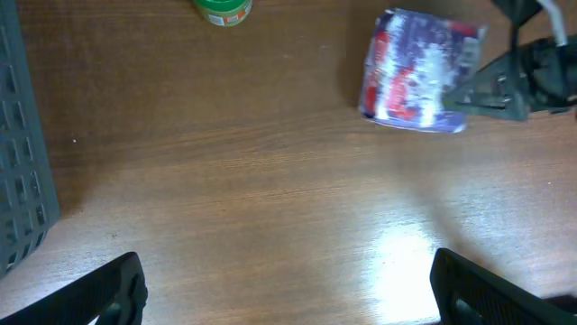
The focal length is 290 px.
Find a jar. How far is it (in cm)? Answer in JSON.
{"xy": [225, 13], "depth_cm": 29.7}
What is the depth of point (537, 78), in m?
0.26
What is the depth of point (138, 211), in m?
0.37
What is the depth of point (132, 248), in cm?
38.1
